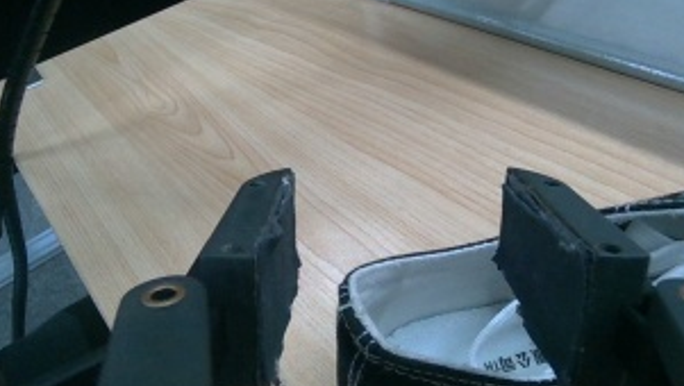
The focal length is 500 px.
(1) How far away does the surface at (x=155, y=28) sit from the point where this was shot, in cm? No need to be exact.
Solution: about 45 cm
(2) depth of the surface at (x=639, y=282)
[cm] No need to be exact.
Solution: about 7 cm
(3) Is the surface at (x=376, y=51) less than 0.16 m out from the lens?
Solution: no
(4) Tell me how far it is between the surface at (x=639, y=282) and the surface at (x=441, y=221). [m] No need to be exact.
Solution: about 0.17 m
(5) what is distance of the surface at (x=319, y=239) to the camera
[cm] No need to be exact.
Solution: about 24 cm
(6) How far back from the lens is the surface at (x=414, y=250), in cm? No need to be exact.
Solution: about 23 cm
